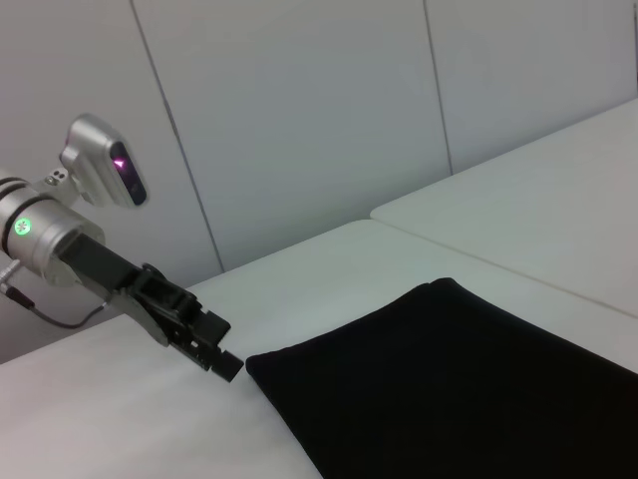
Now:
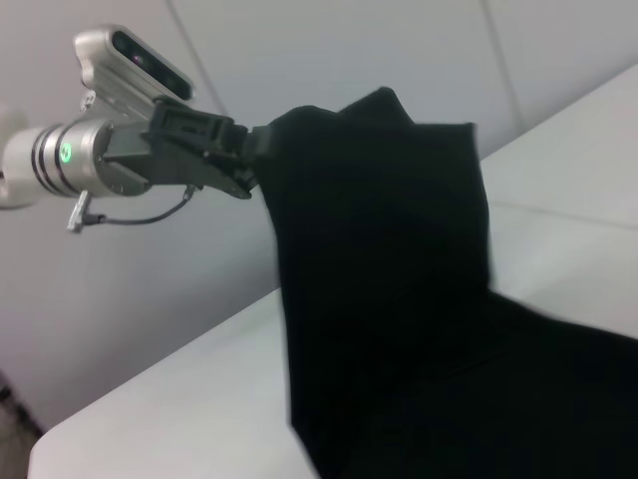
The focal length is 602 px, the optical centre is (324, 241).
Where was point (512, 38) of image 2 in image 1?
[459, 82]
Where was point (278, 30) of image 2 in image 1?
[237, 30]
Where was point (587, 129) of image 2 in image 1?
[513, 180]
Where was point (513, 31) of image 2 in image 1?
[461, 76]
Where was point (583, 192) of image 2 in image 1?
[498, 238]
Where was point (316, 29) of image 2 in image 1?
[275, 37]
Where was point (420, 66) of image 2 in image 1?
[369, 92]
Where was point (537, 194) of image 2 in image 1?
[457, 233]
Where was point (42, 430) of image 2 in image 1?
out of view
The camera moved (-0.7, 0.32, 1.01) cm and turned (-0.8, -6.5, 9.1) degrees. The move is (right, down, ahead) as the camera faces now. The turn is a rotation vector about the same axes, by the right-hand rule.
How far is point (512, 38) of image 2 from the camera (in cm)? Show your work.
Match in image 1: (459, 82)
Lens distortion: small
With the camera's turn undone = (459, 82) rotated by (0.8, 6.5, -9.1) degrees = (504, 42)
Parallax in x = 504 - 512 = -8 px, too small to triangulate
Depth by eye ≈ 88.8 cm
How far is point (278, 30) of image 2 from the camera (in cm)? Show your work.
Match in image 1: (237, 30)
Lens distortion: small
With the camera's turn undone = (237, 30) rotated by (0.8, 6.5, -9.1) degrees = (273, 34)
Parallax in x = 273 - 278 = -5 px, too small to triangulate
Depth by eye ≈ 77.4 cm
